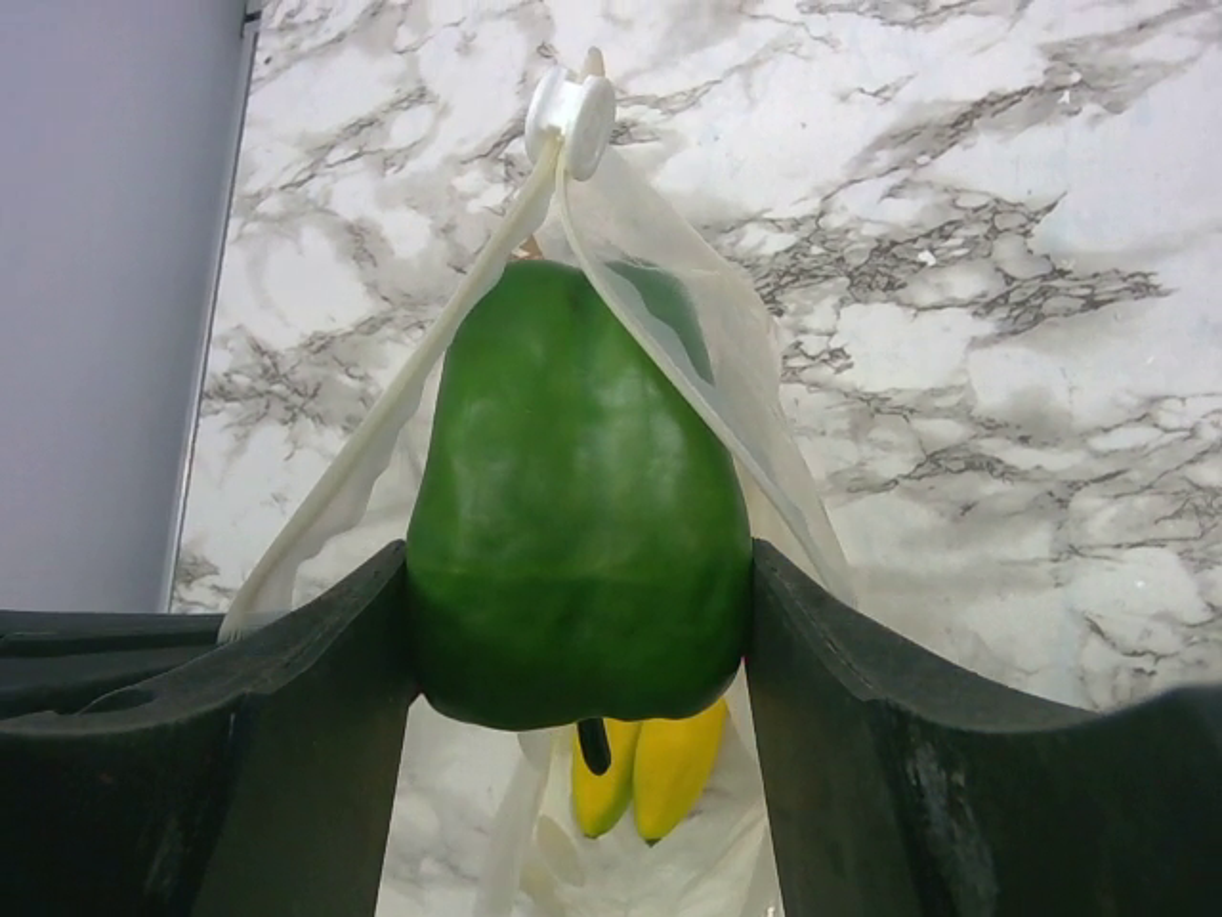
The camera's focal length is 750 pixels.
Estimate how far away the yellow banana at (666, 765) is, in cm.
32.4
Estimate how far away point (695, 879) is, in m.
0.330
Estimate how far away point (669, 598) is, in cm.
12.5
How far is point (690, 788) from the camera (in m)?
0.304
